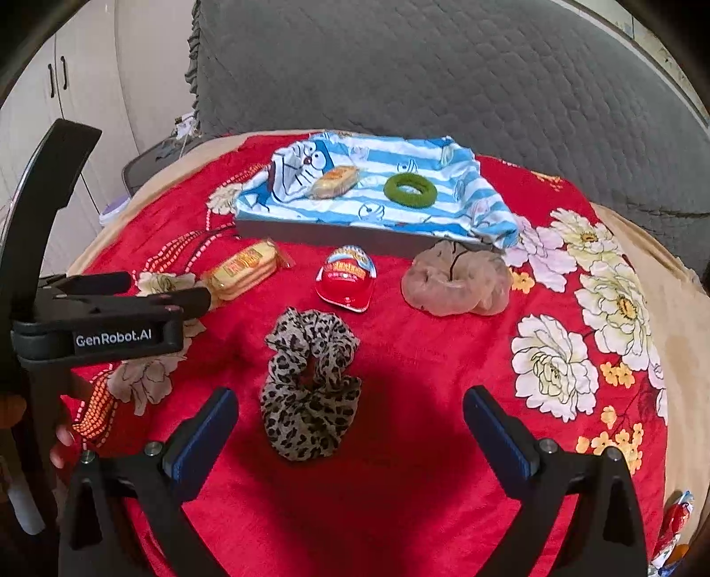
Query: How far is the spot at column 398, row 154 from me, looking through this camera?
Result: It's roughly 40.1 cm from the lens.
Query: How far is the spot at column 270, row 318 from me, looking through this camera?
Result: I'd say 24.3 cm.
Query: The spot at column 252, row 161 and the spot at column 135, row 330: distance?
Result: I get 48.6 cm.
